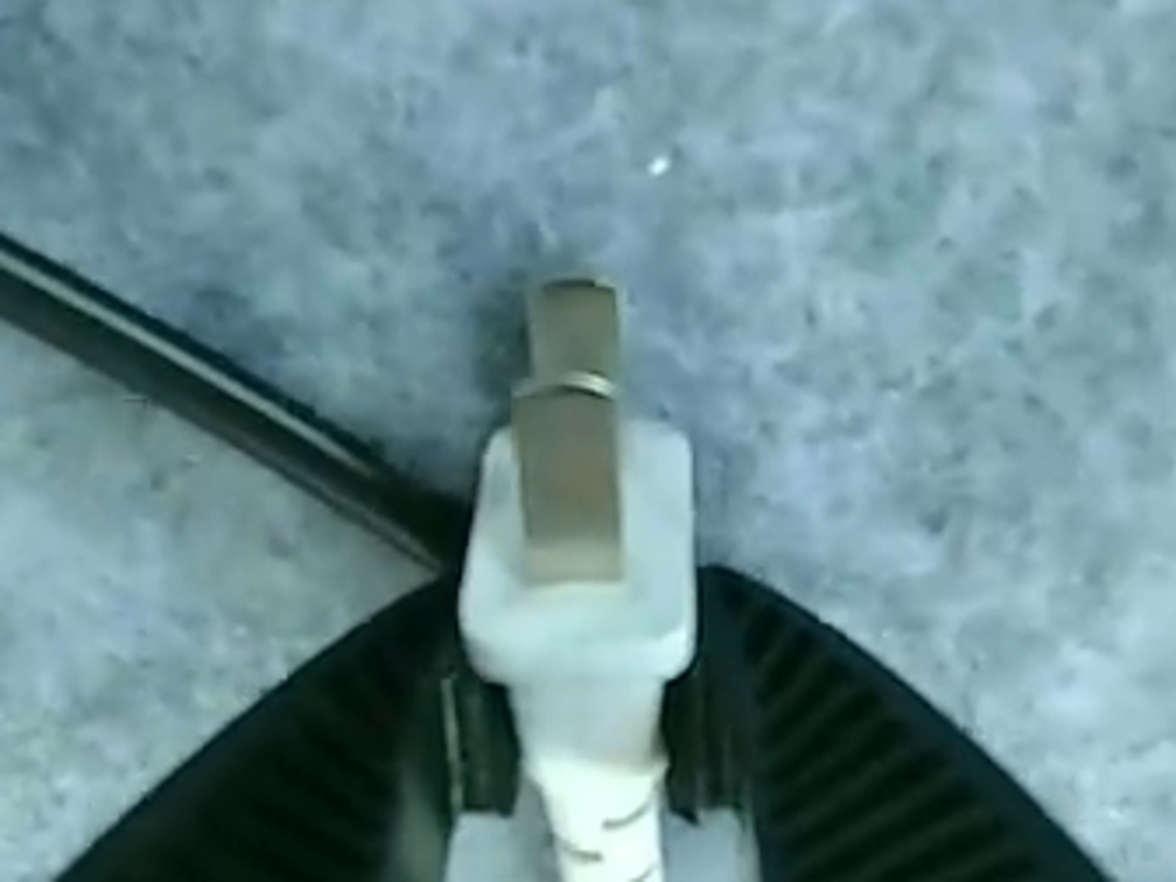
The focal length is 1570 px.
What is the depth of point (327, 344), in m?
0.128
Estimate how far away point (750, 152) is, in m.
0.118
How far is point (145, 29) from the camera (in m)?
0.117
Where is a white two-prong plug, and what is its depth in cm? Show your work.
Position in the image: (572, 533)
Endpoints: (460, 616), (694, 616)
Apparent size = 694 − 460 = 234 px
Real size ≈ 1.6 cm
Depth = focal length × real size ÷ apparent size = 1570 × 1.6 ÷ 234 = 10.7 cm
